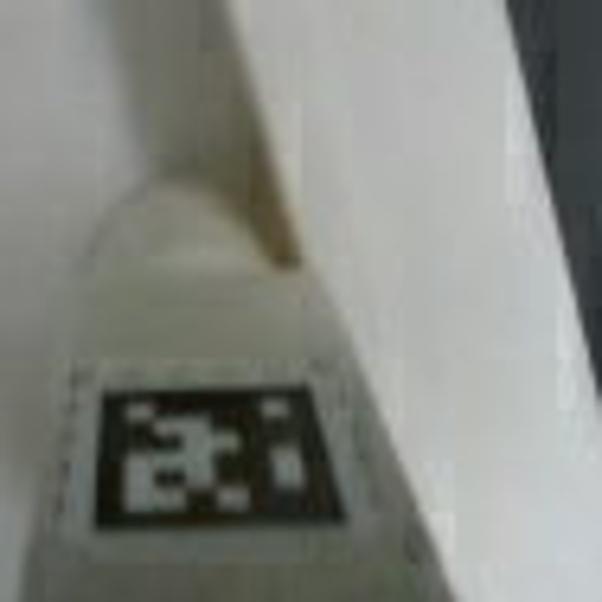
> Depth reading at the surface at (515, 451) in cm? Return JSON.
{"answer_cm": 12.8}
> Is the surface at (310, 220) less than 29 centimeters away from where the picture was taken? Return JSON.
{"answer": true}
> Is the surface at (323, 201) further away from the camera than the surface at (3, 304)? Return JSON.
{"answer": false}
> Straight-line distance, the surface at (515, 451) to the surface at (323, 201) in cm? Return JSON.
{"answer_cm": 3.0}
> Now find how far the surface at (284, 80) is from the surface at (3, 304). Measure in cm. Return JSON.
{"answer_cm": 4.8}
